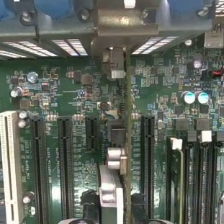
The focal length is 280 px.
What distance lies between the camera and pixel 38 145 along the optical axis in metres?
0.21

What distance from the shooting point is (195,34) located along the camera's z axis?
11.0 cm

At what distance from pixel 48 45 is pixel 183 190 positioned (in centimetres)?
15.2

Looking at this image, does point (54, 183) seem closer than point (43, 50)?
No

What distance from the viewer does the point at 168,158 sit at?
0.703 feet

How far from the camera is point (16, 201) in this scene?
0.20m

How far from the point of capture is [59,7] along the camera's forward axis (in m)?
0.09

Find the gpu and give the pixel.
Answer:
[112,207]

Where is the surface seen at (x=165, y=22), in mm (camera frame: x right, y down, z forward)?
(19, -31, 100)

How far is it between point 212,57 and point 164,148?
7.5 cm

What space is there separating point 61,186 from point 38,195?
1.9 centimetres

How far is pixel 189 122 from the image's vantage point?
21.4 cm

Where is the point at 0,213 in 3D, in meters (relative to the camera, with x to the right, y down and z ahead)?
(-0.087, 0.079, 0.214)

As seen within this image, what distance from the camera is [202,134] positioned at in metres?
0.20

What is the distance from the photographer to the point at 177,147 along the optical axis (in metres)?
0.20

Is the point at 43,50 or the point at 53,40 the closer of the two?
the point at 53,40

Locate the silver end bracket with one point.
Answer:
[116,23]

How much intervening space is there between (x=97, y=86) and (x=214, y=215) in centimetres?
13.3

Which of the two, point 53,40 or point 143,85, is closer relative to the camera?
point 53,40
